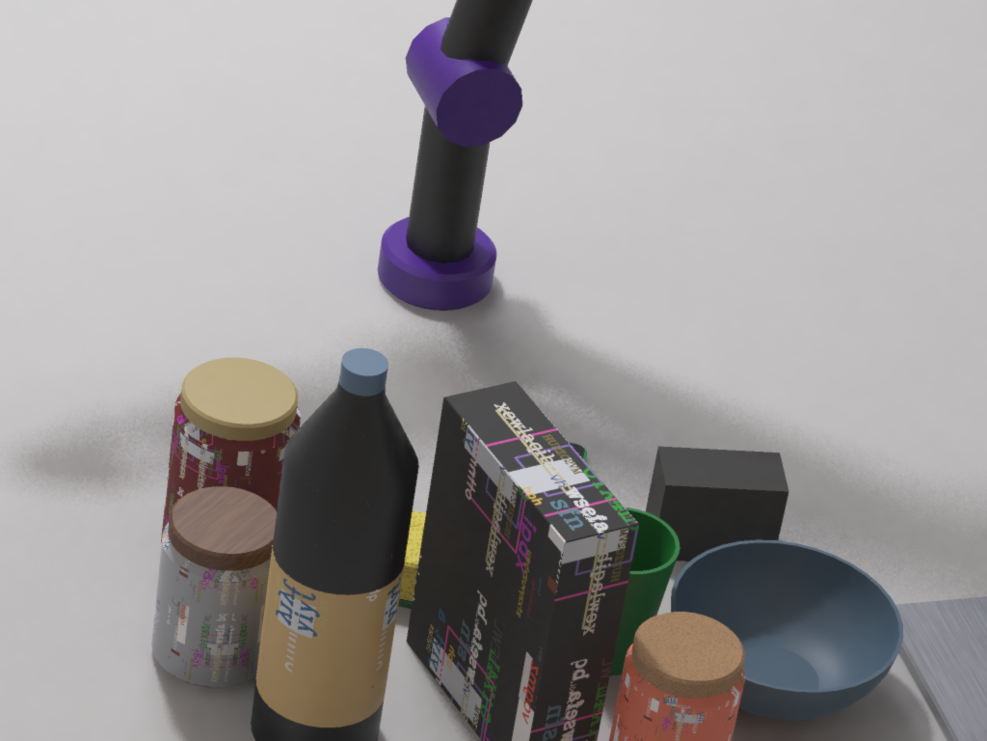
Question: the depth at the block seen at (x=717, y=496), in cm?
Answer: approximately 277 cm

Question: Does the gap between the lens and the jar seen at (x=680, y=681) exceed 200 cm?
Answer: yes

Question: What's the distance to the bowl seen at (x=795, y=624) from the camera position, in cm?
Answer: approximately 274 cm

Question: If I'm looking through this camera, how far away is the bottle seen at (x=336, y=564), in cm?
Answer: approximately 246 cm

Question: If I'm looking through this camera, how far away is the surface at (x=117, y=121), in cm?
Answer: approximately 319 cm

